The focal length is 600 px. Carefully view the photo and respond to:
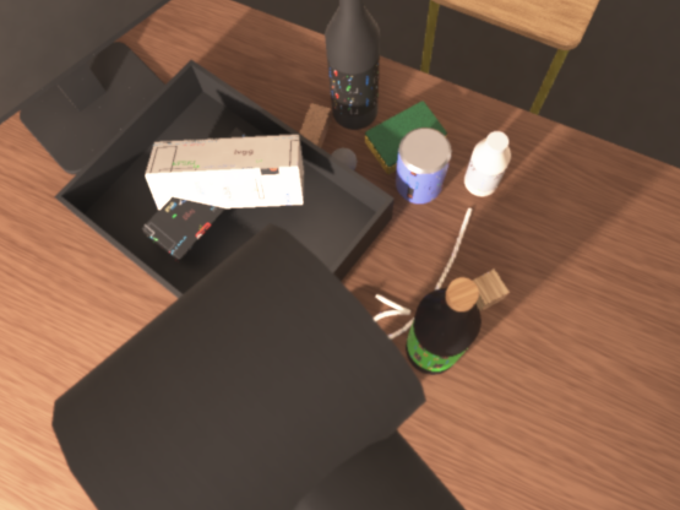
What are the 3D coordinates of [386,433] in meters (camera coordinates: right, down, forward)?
(0.019, 0.074, 0.251)

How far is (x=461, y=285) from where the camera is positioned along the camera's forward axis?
0.592 metres

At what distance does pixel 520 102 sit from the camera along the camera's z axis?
2.067 m

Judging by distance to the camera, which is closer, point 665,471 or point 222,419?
point 222,419

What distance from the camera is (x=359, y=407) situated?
22.8 cm

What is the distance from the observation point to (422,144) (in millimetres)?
859

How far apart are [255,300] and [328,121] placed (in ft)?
2.615

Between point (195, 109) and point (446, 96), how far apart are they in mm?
421

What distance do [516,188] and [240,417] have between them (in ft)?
2.681

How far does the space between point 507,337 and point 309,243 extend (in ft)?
1.072

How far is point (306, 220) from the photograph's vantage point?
0.945 m

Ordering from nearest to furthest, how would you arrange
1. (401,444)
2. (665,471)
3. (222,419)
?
1. (222,419)
2. (401,444)
3. (665,471)

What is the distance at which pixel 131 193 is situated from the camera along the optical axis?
3.191 feet

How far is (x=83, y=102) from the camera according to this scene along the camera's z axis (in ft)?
3.313

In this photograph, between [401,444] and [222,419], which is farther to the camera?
[401,444]

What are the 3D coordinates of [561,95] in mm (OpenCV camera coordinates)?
(759, -547, 2069)

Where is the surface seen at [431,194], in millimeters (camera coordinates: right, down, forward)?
(140, -92, 920)

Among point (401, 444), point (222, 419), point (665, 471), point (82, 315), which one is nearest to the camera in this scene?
point (222, 419)

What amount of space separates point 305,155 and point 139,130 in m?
0.264

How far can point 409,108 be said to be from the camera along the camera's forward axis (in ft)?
3.181

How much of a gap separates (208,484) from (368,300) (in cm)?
69.6

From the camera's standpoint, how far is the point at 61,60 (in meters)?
0.908
